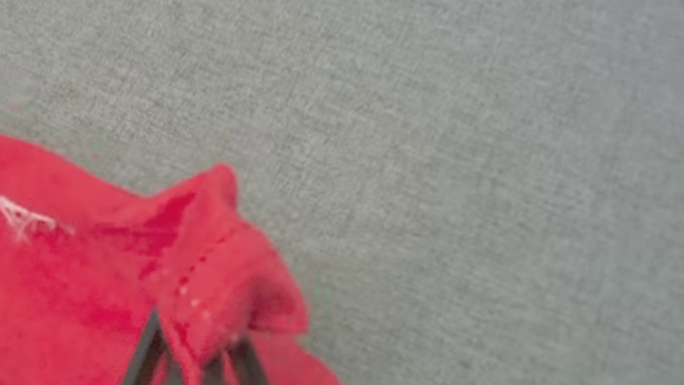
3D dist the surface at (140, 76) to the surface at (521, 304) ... 6 inches
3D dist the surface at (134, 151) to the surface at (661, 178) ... 7 inches
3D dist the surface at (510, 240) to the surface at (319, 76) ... 3 inches
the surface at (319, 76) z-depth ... 8 inches
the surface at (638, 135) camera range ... 9 inches
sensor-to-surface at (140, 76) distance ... 8 inches
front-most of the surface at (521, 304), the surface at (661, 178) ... the surface at (521, 304)
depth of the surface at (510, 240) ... 8 inches
